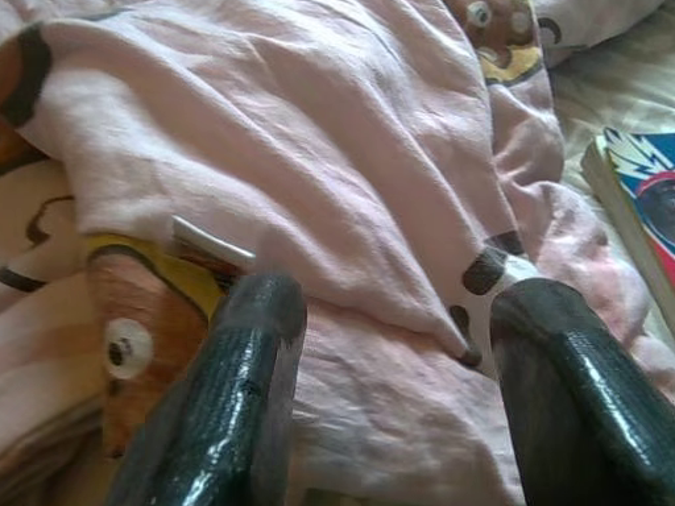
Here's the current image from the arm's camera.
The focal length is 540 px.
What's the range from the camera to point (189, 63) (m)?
The camera is 0.169 meters from point (189, 63).
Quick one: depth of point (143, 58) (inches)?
Around 6.3 inches.
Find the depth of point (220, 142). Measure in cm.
About 14.9 centimeters from the camera.
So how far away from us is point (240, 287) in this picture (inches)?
4.2 inches.
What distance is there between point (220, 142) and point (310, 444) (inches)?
Around 3.3 inches.
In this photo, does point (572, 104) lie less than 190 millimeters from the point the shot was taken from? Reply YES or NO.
NO.
